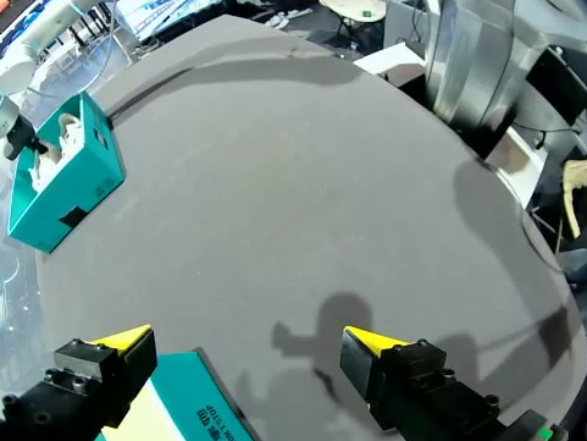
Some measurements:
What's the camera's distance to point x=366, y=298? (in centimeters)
33.9 centimeters.
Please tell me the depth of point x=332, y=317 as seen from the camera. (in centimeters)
33.3 centimeters.
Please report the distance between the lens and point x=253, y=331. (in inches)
13.1 inches.
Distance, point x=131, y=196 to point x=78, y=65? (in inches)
217.7 inches.
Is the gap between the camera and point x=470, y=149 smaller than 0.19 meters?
Nope.
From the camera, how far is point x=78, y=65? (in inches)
120.0 inches.
